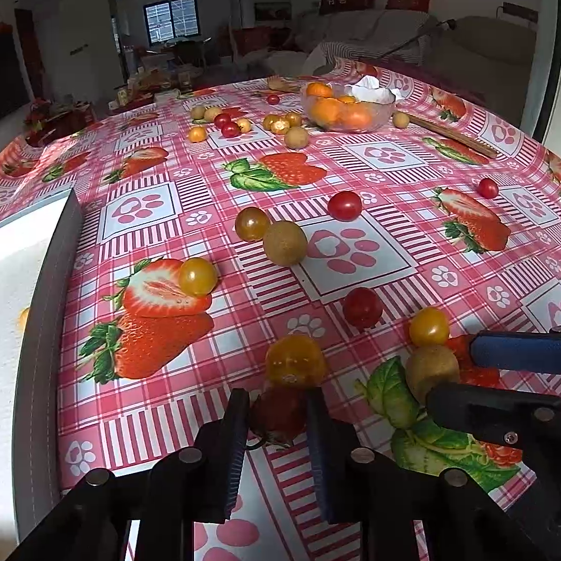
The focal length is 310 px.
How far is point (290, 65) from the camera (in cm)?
162.5
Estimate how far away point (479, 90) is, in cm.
74.0
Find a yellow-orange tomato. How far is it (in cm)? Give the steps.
Location: (294, 358)
Edge pixels: (265, 360), (325, 360)
Apparent span = 325 − 265 = 60 px
Actual span ≈ 2.4 cm
Depth = focal length × actual span ÷ apparent span = 310 × 2.4 ÷ 60 = 12.4 cm
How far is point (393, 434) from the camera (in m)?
0.118
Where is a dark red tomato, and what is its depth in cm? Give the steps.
Location: (363, 309)
Edge pixels: (348, 294), (376, 322)
Apparent span = √((376 − 348)² + (322 − 294)²) = 40 px
Actual span ≈ 1.9 cm
Depth = focal length × actual span ÷ apparent span = 310 × 1.9 ÷ 40 = 14.7 cm
